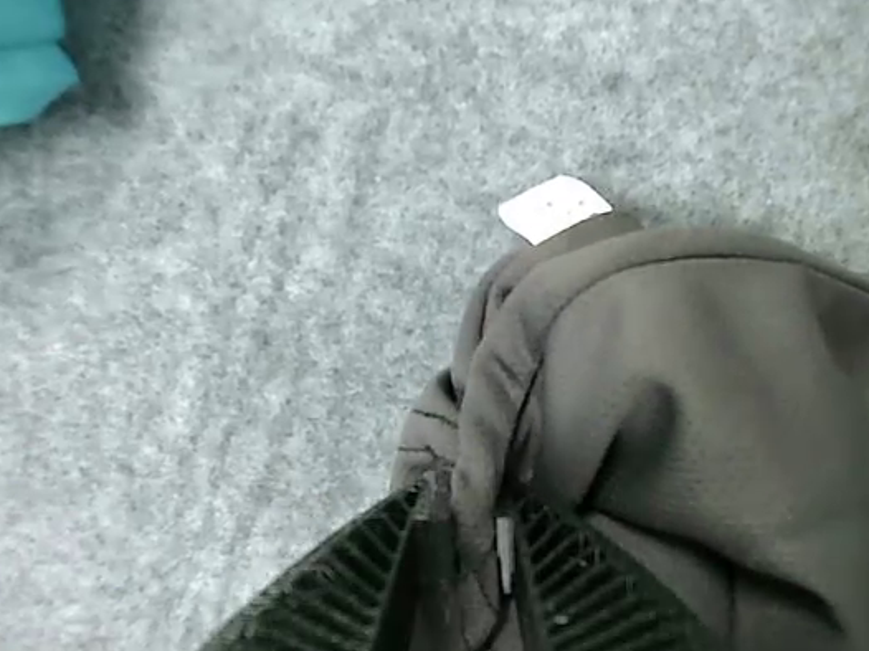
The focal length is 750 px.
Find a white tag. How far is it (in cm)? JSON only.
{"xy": [562, 202], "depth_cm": 13.7}
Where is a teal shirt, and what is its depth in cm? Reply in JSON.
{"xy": [30, 70], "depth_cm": 11.7}
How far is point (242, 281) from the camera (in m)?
0.139
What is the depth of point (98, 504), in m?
0.142
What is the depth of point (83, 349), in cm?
14.0
